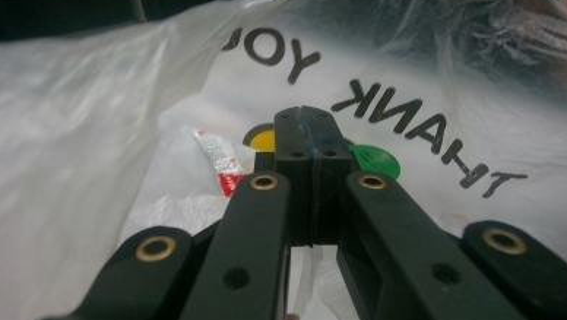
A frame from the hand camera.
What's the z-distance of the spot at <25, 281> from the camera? About 18 cm.
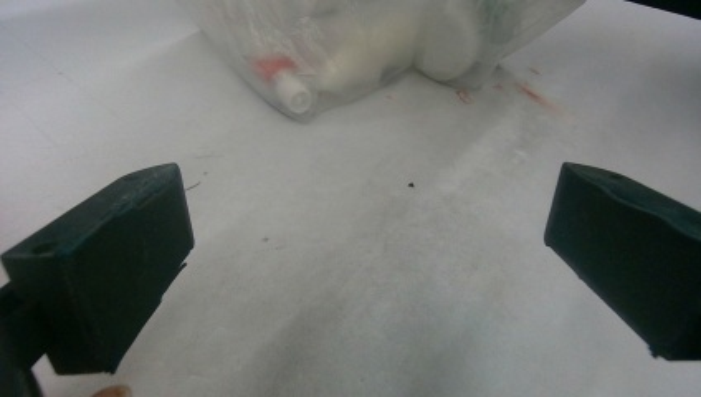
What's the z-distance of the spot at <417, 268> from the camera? About 14 cm.
